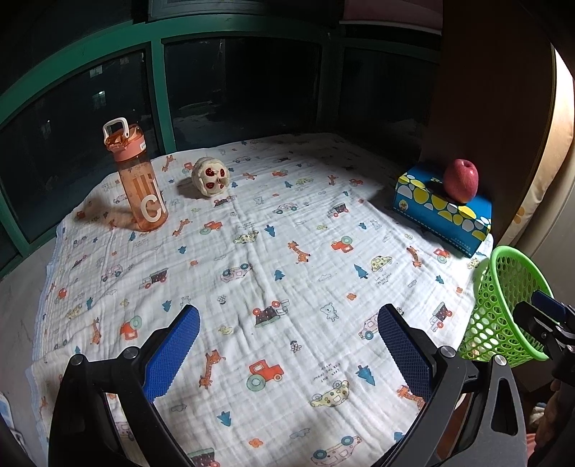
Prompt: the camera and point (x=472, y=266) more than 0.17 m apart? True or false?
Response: true

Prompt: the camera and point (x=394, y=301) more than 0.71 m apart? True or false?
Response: false

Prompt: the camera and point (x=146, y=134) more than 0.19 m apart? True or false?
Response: true

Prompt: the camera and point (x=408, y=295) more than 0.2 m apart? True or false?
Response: true

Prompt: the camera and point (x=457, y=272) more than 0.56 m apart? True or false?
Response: false

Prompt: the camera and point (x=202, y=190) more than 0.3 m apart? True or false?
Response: true

